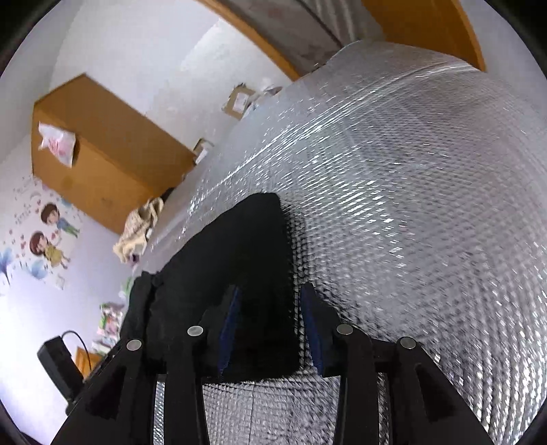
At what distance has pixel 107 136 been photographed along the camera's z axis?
0.94 m

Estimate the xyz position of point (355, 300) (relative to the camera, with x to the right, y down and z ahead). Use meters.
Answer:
(0.043, 0.034, 0.100)

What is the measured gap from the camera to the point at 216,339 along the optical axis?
0.248 feet

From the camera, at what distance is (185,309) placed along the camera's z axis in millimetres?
187

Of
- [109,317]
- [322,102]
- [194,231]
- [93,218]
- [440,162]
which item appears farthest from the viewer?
[93,218]

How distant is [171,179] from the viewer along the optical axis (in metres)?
1.30

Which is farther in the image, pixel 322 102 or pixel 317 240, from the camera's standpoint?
pixel 322 102

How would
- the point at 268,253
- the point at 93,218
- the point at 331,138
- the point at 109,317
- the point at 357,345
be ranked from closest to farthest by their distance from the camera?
the point at 357,345, the point at 268,253, the point at 331,138, the point at 109,317, the point at 93,218

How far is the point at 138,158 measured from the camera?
112.4 centimetres

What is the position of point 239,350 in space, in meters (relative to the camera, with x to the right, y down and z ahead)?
(-0.022, 0.077, 0.126)

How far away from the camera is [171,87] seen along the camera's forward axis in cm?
108.9

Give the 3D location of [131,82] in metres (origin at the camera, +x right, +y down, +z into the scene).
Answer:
(-1.049, -1.132, 0.984)

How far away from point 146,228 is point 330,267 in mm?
1111

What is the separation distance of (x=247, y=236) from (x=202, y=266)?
0.06 m

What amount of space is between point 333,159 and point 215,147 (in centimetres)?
51.4

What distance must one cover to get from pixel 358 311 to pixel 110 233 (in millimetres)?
2054

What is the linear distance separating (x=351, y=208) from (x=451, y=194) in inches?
2.62

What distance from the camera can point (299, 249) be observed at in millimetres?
148

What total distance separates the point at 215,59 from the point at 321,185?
1.39 m

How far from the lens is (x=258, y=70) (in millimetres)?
1035

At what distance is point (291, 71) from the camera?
102.5 cm

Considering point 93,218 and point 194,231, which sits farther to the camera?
point 93,218

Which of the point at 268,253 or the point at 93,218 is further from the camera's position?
the point at 93,218
